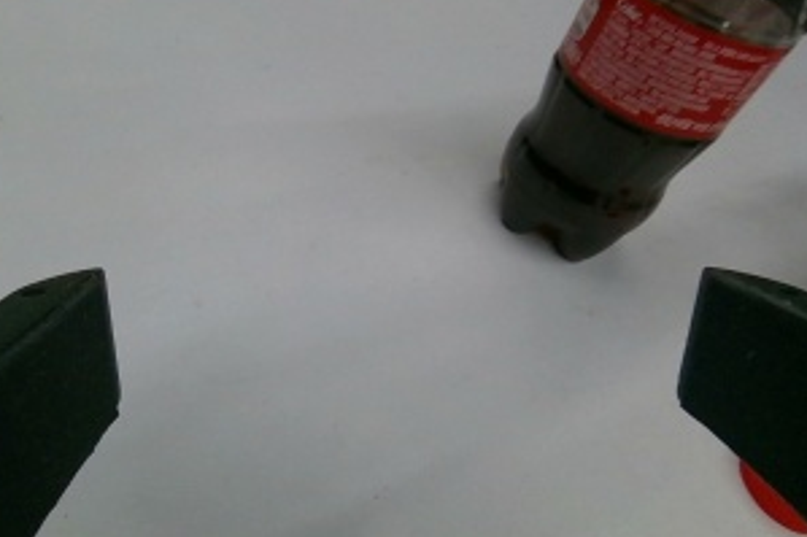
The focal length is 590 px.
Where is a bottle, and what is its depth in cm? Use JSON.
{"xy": [686, 28], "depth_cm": 16.5}
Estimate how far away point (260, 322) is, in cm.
18.0
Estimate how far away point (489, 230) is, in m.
0.231
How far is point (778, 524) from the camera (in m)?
0.182
